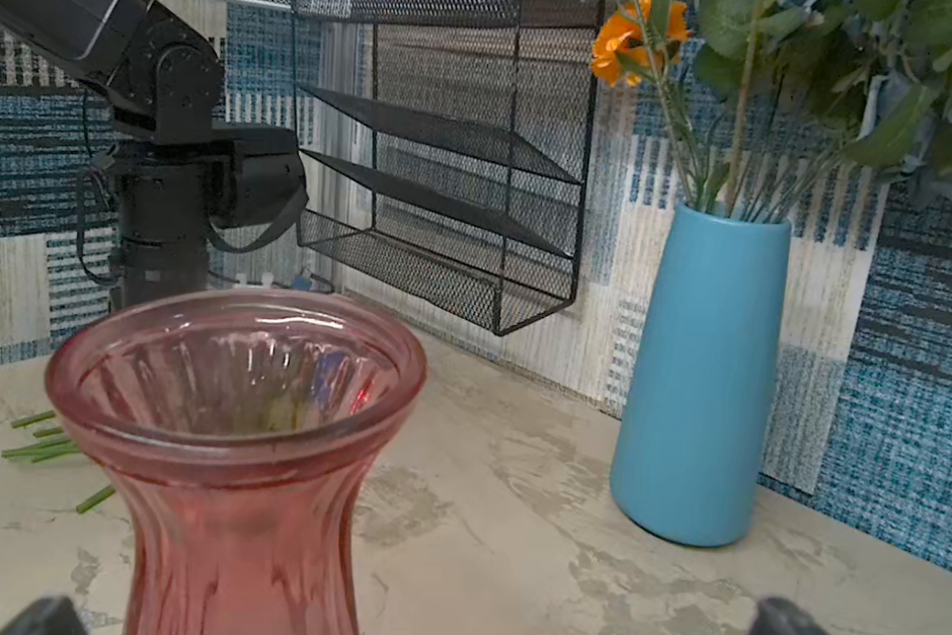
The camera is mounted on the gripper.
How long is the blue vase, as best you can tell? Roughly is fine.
about 21 cm
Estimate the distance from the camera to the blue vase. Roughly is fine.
about 44 cm
